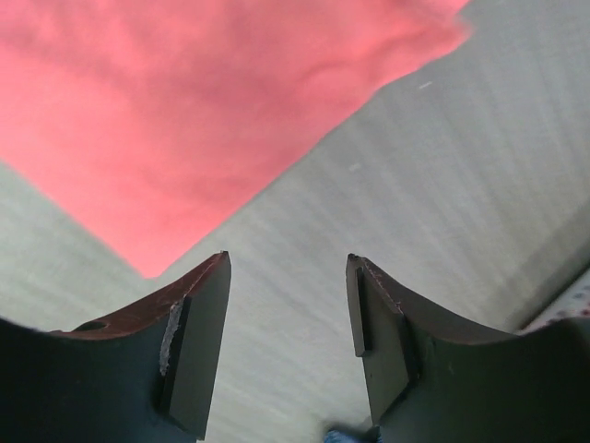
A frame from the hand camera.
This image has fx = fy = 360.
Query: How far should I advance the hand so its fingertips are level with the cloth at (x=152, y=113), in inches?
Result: 1.7in
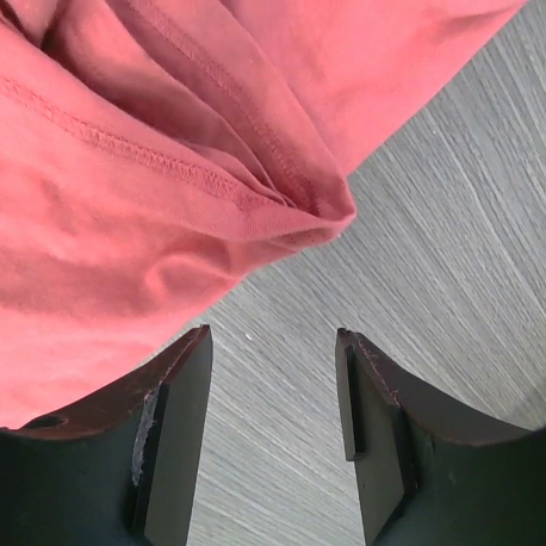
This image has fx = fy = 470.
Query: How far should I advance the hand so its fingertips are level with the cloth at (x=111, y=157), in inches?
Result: 1.1in
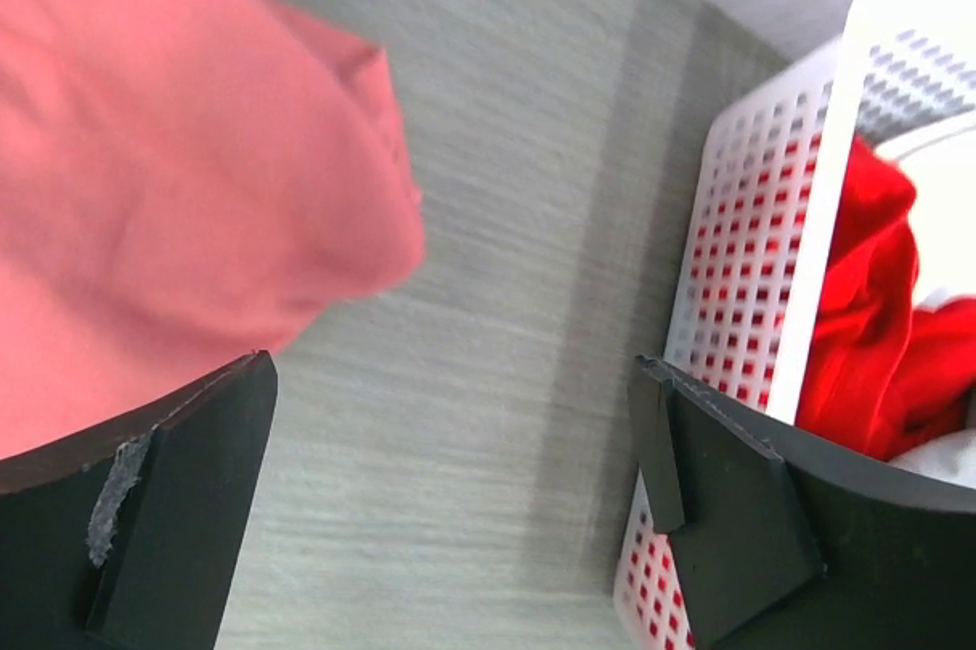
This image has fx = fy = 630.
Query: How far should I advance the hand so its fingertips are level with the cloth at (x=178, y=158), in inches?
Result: 4.0in
